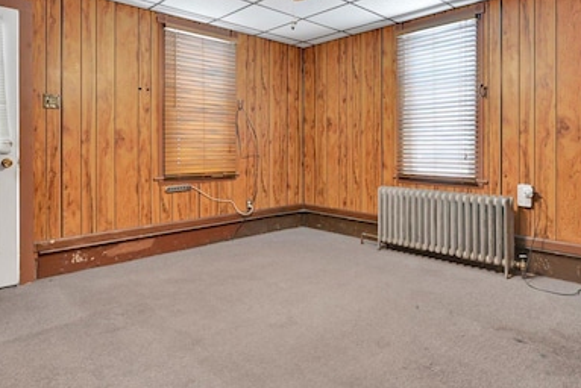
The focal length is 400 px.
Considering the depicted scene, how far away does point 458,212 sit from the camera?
12.9 ft

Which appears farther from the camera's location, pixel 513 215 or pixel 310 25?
pixel 310 25

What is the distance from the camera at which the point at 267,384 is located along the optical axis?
206 cm

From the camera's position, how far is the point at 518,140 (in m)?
3.71

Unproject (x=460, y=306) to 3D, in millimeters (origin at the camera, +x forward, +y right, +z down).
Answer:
(2977, 1230, 791)

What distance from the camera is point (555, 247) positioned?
3.54m

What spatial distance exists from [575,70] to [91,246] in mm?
4713

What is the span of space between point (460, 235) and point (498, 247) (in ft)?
1.17

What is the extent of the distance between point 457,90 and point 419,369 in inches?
117

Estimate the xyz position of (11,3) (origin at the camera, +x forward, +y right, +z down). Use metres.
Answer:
(3.33, -2.35, -1.62)

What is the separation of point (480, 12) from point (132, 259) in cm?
434

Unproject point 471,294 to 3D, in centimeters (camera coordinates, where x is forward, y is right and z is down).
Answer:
(322, 142, 77)

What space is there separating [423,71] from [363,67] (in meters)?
0.88

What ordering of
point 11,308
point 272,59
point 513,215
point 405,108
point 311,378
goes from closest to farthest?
1. point 311,378
2. point 11,308
3. point 513,215
4. point 405,108
5. point 272,59

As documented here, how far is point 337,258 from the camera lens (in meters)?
4.27

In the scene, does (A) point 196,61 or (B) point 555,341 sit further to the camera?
(A) point 196,61

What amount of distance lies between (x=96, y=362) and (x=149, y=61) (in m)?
3.11

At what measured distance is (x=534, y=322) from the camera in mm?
2695

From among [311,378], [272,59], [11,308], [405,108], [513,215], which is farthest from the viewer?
[272,59]

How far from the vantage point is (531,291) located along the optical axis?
3266 millimetres

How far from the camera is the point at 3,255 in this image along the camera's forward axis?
3.51 meters

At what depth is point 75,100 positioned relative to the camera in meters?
3.87

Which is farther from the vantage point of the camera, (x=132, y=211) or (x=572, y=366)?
(x=132, y=211)
